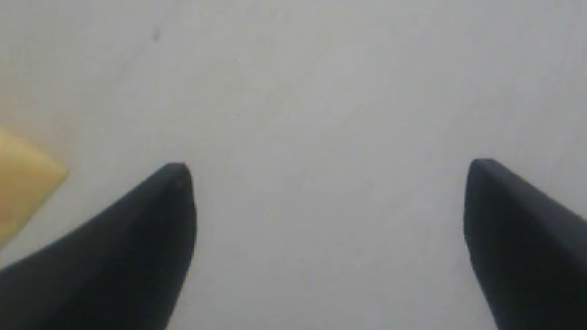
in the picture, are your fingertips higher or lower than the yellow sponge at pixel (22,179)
Lower

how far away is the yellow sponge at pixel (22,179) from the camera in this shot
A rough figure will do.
0.17m

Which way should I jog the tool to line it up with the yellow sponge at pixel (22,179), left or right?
Left

